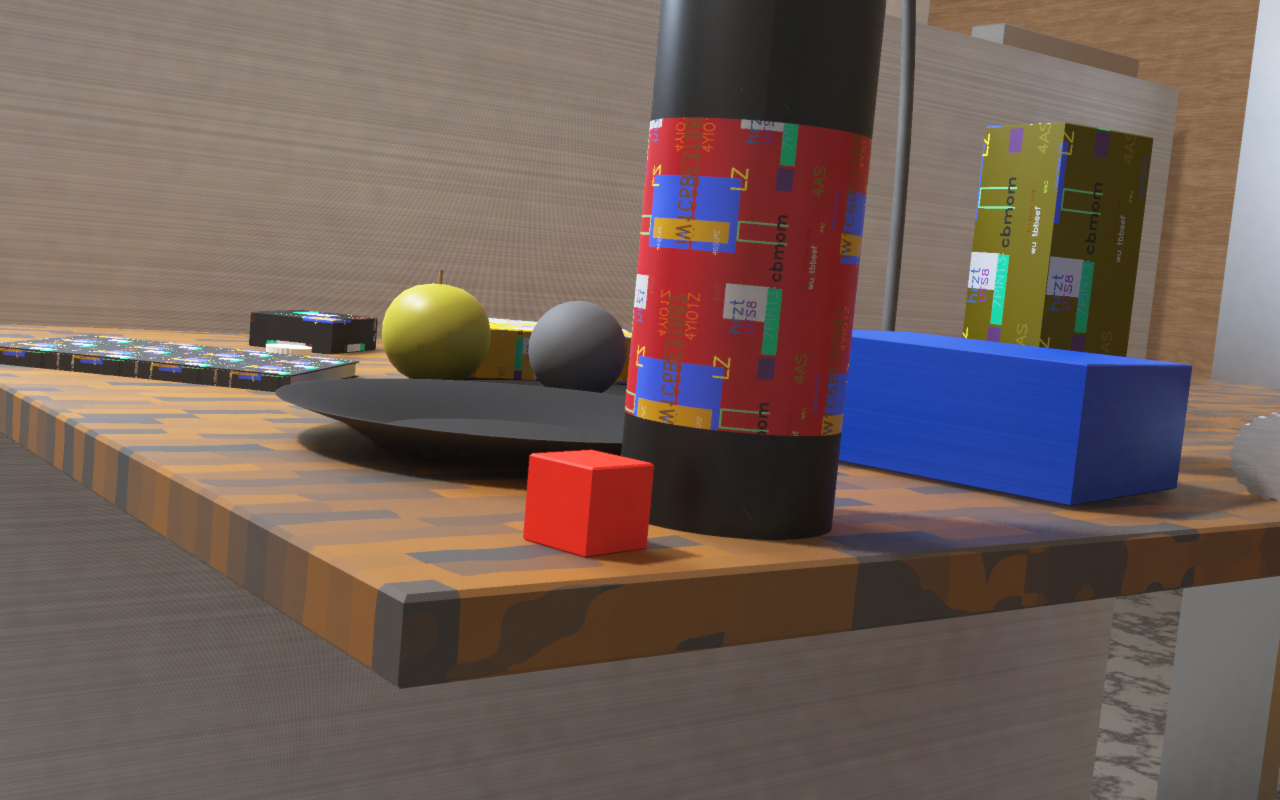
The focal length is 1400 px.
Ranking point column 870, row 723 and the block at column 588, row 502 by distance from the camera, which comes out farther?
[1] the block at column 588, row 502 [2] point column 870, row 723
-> 2
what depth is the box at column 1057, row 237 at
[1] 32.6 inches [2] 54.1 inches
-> 1
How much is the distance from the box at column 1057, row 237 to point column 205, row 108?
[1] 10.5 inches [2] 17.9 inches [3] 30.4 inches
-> 3
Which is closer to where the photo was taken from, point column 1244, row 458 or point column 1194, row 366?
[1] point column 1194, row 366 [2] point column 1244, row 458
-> 2
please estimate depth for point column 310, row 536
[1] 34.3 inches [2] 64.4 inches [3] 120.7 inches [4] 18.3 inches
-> 4
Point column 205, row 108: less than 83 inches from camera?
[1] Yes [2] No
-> 1
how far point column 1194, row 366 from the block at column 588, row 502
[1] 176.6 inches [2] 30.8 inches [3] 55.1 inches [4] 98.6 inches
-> 1
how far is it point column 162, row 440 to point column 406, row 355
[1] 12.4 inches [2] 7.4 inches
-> 1
